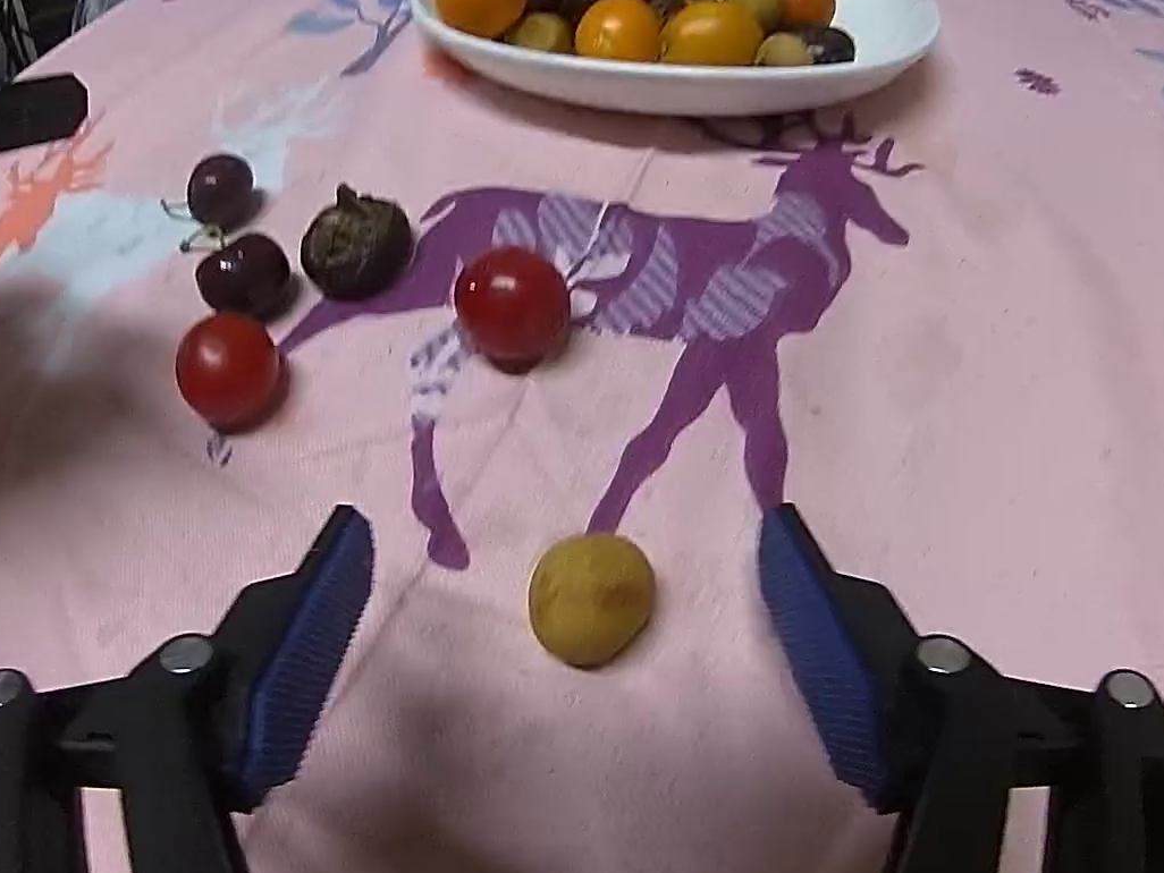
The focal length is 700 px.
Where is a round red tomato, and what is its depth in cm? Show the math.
Position in the image: (509, 298)
Edge pixels: (470, 263), (555, 348)
Size in the image = √((555 - 470)² + (348 - 263)²) = 120 px
Real size ≈ 3.1 cm
Depth = focal length · real size / size in the image = 700 · 3.1 / 120 = 18.1 cm
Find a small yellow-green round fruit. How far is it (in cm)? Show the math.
Position in the image: (592, 591)
Edge pixels: (529, 600), (654, 600)
Size in the image = 654 - 529 = 125 px
Real size ≈ 2.3 cm
Depth = focal length · real size / size in the image = 700 · 2.3 / 125 = 12.9 cm
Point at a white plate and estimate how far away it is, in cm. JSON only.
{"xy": [888, 11], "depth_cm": 29.6}
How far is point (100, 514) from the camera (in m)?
0.16
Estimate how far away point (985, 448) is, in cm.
15.3
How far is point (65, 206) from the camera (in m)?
0.27
